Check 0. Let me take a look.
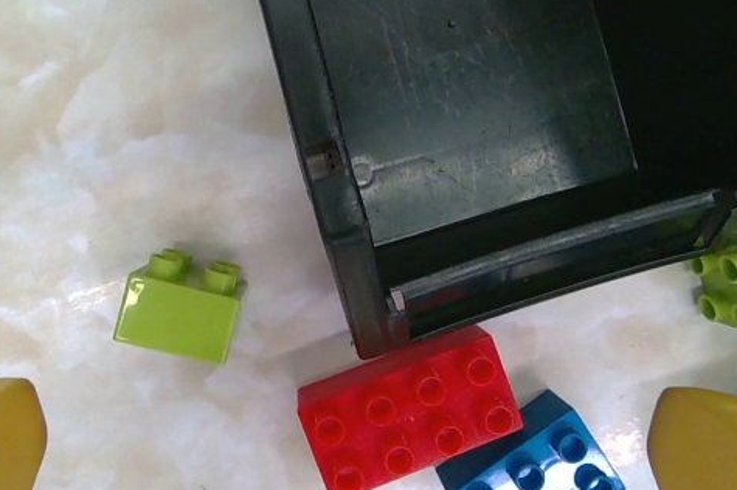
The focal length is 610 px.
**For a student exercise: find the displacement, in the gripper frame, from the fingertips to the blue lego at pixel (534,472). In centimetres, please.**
5.8 cm right, then 8.8 cm down, then 6.2 cm forward

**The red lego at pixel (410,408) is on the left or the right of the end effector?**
Right

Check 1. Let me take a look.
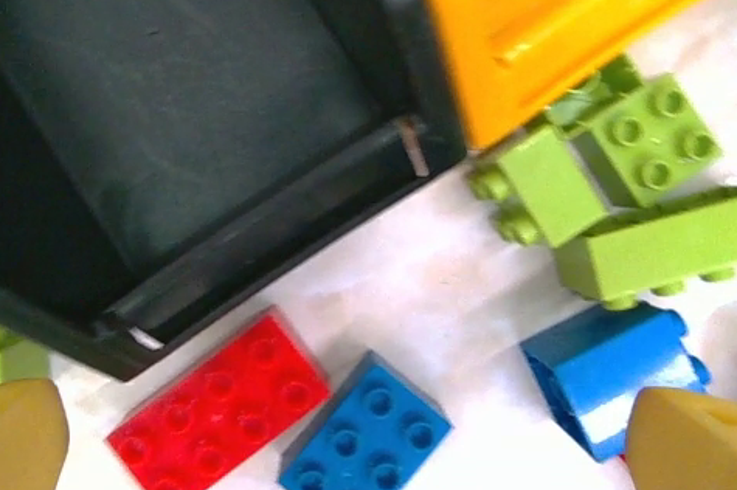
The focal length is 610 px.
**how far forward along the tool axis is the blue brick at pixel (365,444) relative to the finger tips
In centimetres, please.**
Roughly 6.4 cm

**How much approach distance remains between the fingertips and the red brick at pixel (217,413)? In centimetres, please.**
Roughly 6.7 cm

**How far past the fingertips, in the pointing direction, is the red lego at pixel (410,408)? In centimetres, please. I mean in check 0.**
Roughly 6.8 cm

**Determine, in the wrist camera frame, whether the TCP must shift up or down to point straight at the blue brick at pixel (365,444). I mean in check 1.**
Down

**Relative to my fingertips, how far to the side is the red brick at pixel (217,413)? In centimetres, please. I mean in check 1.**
3.9 cm left

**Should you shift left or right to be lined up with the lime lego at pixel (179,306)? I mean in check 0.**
Left

